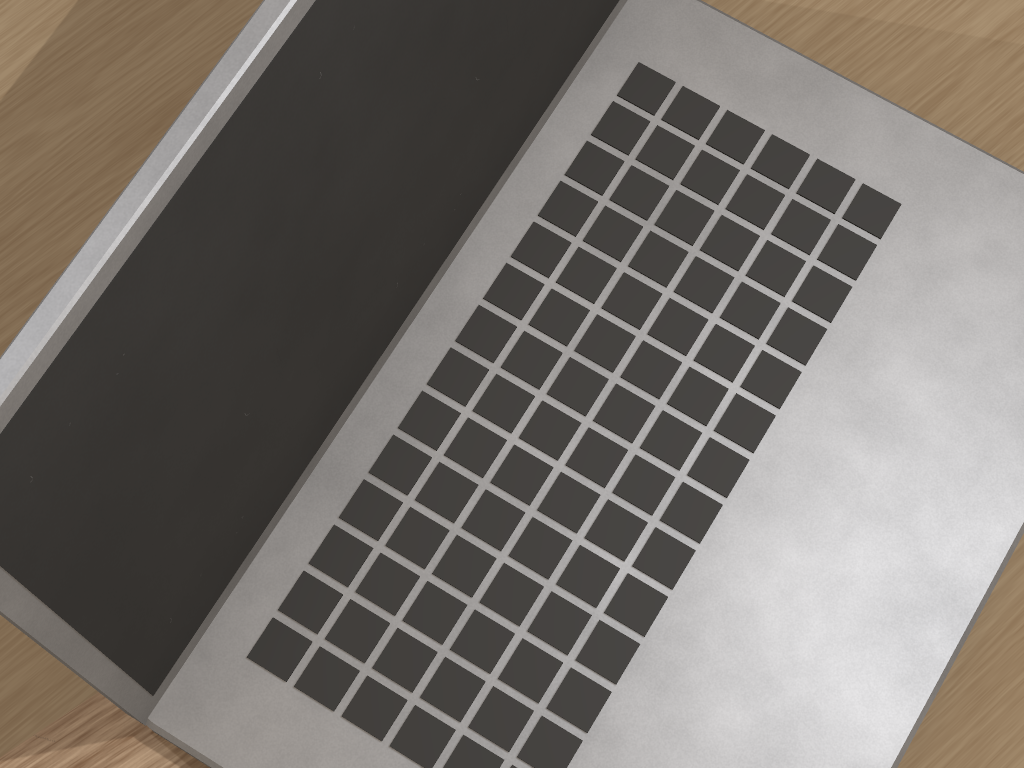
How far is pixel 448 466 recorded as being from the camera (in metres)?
0.676

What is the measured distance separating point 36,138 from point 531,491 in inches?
9.18

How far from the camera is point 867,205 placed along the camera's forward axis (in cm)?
70.7

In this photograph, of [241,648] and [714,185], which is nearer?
[241,648]

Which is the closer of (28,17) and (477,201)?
(477,201)

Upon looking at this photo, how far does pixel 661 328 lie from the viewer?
0.692m

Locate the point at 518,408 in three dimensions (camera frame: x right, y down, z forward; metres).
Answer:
(0.002, 0.009, 0.682)

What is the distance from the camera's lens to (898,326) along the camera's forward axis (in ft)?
2.275

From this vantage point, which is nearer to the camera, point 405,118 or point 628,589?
point 405,118

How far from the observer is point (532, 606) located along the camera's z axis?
66.0 cm

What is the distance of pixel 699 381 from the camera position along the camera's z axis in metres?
0.685

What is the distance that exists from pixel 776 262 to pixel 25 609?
303 mm

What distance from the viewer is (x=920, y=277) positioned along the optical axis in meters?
0.700

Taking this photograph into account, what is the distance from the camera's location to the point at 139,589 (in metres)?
0.591

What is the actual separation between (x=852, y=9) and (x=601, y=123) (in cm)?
11.4

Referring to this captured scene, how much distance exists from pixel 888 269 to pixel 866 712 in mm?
161

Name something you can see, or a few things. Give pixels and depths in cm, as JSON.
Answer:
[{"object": "laptop", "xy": [524, 401], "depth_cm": 68.3}]

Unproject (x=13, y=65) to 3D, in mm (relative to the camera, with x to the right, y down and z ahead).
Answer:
(-190, -121, 739)
